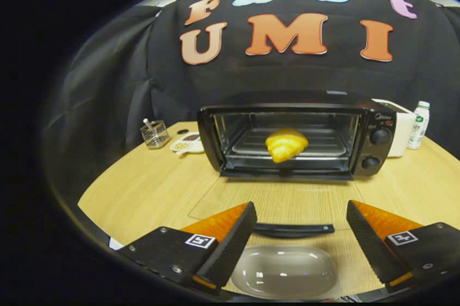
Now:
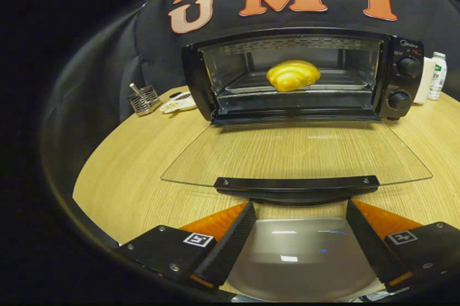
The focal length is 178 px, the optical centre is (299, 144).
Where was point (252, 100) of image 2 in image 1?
[253, 160]
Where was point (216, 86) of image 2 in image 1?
[224, 145]
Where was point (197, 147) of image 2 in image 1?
[208, 192]
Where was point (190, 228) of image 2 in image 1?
on the gripper
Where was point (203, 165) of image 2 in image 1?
[214, 208]
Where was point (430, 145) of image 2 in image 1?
[397, 197]
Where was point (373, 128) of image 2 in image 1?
[349, 184]
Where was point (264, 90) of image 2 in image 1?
[263, 154]
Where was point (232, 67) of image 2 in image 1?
[238, 126]
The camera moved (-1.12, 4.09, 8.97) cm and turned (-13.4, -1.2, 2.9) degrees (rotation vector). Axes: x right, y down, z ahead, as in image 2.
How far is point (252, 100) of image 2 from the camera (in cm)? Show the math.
Same point in image 1: (253, 160)
Lens distortion: too large to triangulate
Estimated depth ≈ 29.4 cm
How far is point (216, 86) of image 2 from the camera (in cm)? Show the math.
Same point in image 1: (224, 145)
Lens distortion: too large to triangulate
Estimated depth ≈ 27.6 cm
